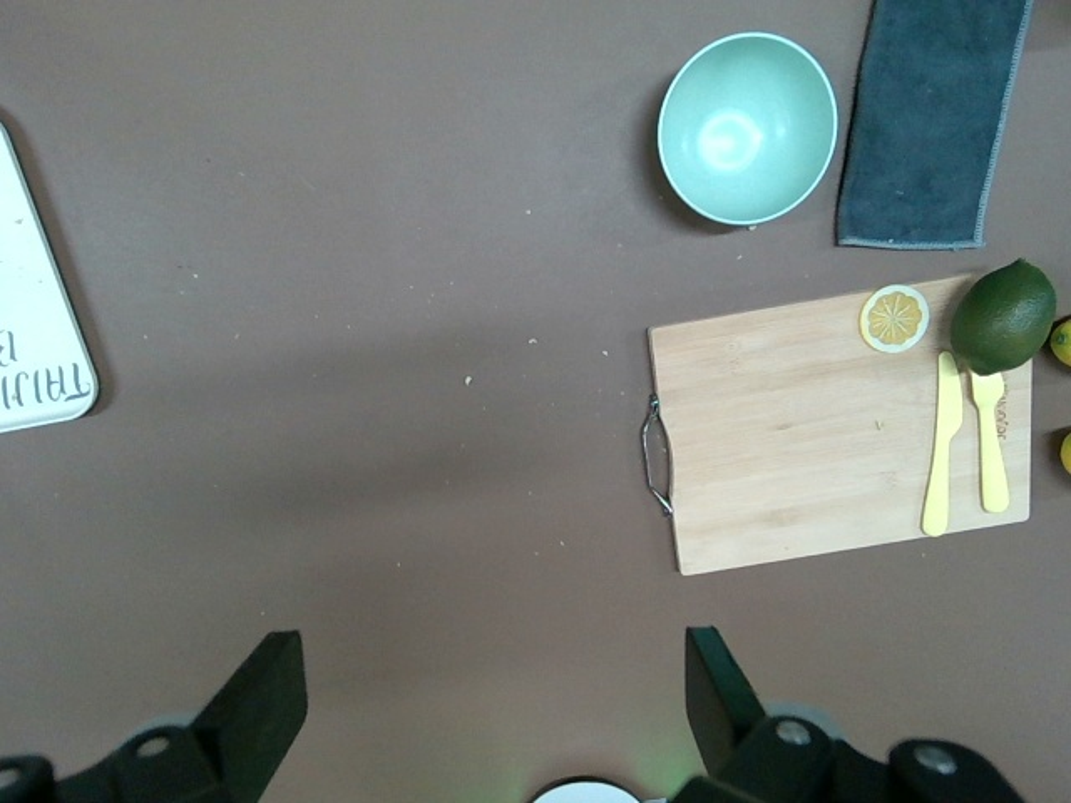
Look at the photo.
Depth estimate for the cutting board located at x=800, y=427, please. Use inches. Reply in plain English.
Roughly 22.6 inches from the viewpoint.
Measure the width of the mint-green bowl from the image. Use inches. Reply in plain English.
5.3 inches or so.
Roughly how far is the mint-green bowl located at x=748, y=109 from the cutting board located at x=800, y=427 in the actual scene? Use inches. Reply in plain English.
That's roughly 10.6 inches.
